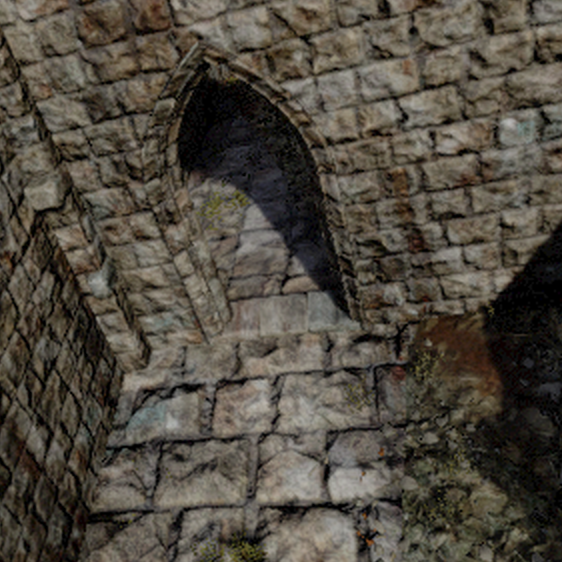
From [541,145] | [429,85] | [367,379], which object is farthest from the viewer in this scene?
[367,379]

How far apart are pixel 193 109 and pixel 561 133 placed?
8.49 metres

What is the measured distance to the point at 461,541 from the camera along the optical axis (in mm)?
6566

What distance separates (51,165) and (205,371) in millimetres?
3465

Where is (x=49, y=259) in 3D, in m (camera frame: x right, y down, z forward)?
(-2.71, -0.27, 7.19)

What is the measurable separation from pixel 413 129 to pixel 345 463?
366cm

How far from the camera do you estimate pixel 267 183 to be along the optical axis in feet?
38.7

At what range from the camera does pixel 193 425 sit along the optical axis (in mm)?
8120

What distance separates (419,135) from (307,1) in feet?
6.08

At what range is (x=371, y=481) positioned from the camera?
23.6 feet

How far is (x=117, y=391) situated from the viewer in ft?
28.4

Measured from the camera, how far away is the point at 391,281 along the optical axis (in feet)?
26.6

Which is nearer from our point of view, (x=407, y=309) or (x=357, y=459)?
(x=357, y=459)

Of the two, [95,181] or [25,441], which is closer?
[25,441]

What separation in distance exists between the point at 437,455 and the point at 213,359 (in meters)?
3.06

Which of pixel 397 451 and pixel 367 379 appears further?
pixel 367 379

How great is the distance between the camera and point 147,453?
7983mm

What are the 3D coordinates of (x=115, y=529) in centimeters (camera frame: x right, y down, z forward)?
(-189, 272, 739)

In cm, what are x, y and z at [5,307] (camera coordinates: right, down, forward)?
(-282, 25, 632)

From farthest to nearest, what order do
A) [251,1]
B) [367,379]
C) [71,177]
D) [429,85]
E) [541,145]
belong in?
[367,379]
[71,177]
[541,145]
[429,85]
[251,1]

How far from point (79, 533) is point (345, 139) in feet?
17.2

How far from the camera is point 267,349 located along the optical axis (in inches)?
343

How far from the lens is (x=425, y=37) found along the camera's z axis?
590 centimetres
